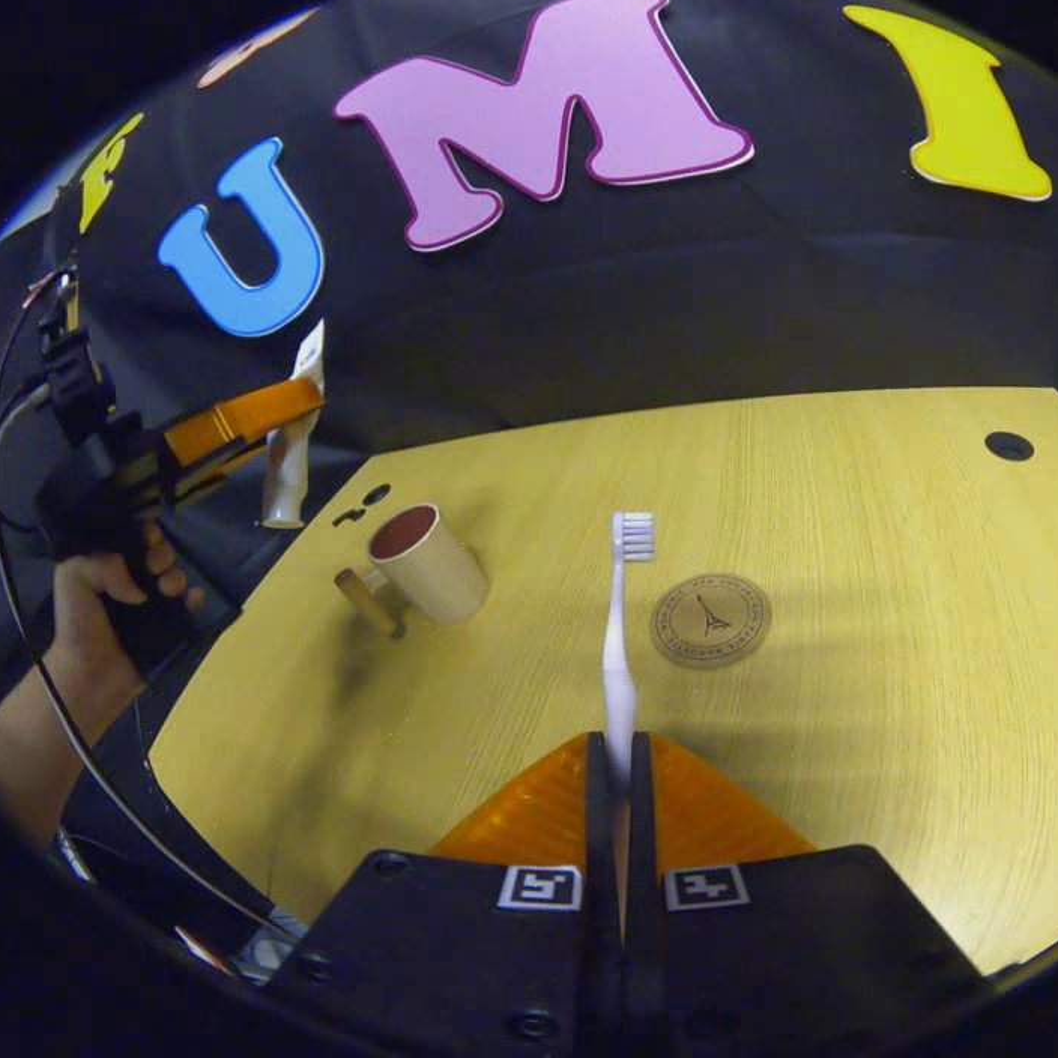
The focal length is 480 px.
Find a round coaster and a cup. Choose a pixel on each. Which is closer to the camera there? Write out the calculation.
Round coaster: pixel (710, 619), depth ≈ 33.8 cm
Cup: pixel (429, 567), depth ≈ 38.0 cm
Depths: 33.8 < 38.0
Closer to the camera: round coaster
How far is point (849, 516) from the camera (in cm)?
36.9
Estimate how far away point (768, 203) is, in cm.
33.2
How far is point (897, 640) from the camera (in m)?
0.269
